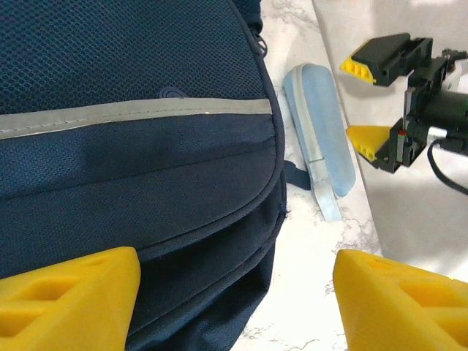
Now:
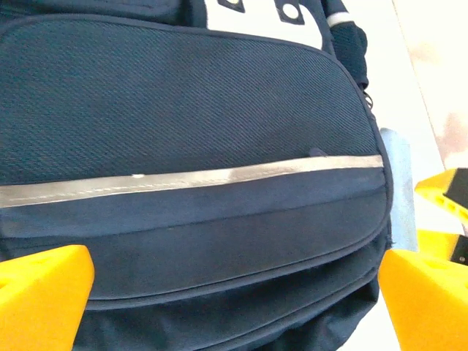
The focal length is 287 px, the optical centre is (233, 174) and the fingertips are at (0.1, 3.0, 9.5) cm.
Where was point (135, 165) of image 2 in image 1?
out of view
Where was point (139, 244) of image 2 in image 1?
out of view
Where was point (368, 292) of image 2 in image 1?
[256, 279]
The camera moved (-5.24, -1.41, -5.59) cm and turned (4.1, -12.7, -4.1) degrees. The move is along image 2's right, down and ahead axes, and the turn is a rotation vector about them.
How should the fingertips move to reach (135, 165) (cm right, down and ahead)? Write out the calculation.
Same point in image 1: out of view, so can't triangulate
Estimated depth ≈ 14.3 cm
Right of the camera = (x - centre x) * depth / focal length = (135 - 233) * 14.3 / 287 = -4.9 cm
Down from the camera = (y - centre y) * depth / focal length = (165 - 174) * 14.3 / 287 = -0.4 cm
Offset = (right, down, depth) - fingertips = (-4.9, -0.4, 14.3) - (0.1, 3.0, 9.5) = (-5.0, -3.4, 4.8) cm
Is that point where the fingertips would close? no
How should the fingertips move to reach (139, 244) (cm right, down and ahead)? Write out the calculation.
Same point in image 1: out of view, so can't triangulate
Estimated depth ≈ 13.5 cm
Right of the camera = (x - centre x) * depth / focal length = (139 - 233) * 13.5 / 287 = -4.4 cm
Down from the camera = (y - centre y) * depth / focal length = (244 - 174) * 13.5 / 287 = 3.3 cm
Offset = (right, down, depth) - fingertips = (-4.4, 3.3, 13.5) - (0.1, 3.0, 9.5) = (-4.5, 0.3, 4.0) cm
Is that point where the fingertips would close? no
